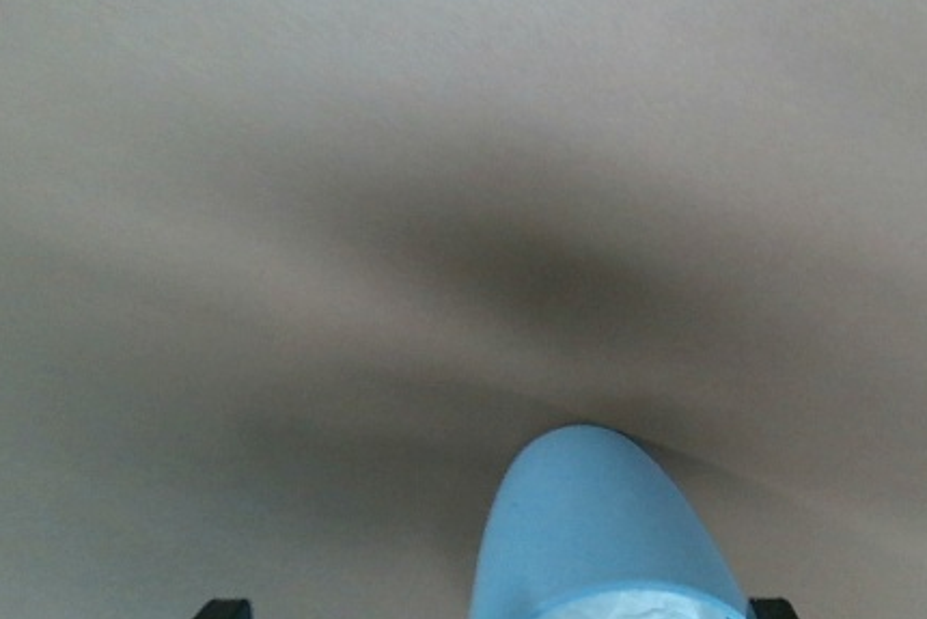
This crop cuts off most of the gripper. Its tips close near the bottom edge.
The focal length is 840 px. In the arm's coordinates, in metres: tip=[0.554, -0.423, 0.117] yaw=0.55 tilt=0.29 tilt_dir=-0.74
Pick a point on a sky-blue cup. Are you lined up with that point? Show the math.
Sky-blue cup: pixel (587, 516)
Where the gripper would land: (492, 355)
Gap right in the image ≈ 0.023 m
Gap up in the image ≈ -0.014 m
Image right, in the arm's axes = (cos(yaw), sin(yaw)) = (cos(0.55), sin(0.55)) = (0.853, 0.523)
Image up, in the arm's axes = (-sin(yaw), cos(yaw)) = (-0.523, 0.853)
Move = gap right · image right + gap up · image up = 0.023 · (0.853, 0.523) + (-0.014) · (-0.523, 0.853) = (0.027, 0.000) m
Target = tip + move = (0.554, -0.423) + (0.027, 0.000) = (0.581, -0.423) m
Length of the move = √(0.027² + 0.000²) = 0.027 m
Lined up (within 0.02 m)? 0.027 ≥ 0.02, so no
